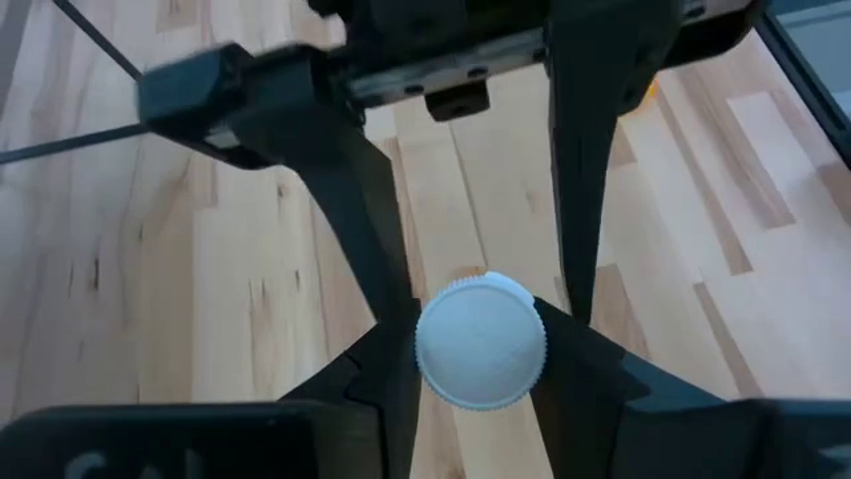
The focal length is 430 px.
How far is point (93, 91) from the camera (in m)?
0.408
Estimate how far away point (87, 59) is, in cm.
42.5
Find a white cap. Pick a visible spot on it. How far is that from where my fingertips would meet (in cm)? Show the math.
Where the fingertips would meet: pixel (469, 318), depth ≈ 11.0 cm
White cap: pixel (480, 343), depth ≈ 8.5 cm
Ahead = object depth − fingertip depth = 8.5 − 11.0 = -2.5 cm
Right of the fingertips ≈ 0.0 cm
Down from the fingertips ≈ 0.1 cm
Straight-line distance = √(ahead² + right² + down²) = √((-2.5)² + 0.0² + 0.1²) = 2.5 cm
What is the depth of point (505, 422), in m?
0.271
